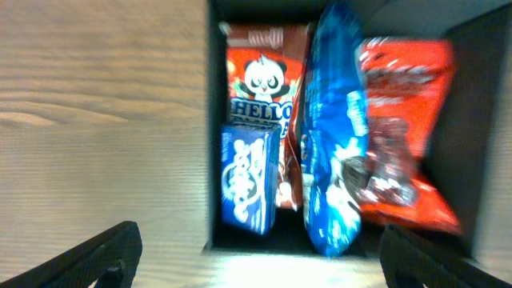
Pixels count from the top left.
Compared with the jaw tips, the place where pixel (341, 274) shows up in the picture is lower.
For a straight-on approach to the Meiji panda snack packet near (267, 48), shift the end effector 0.7 cm right and 5.3 cm up.
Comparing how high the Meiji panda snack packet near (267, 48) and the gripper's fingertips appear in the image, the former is higher.
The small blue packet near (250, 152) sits 8.6 cm from the gripper's fingertips.
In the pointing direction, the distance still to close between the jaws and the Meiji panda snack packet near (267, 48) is 11.9 cm.
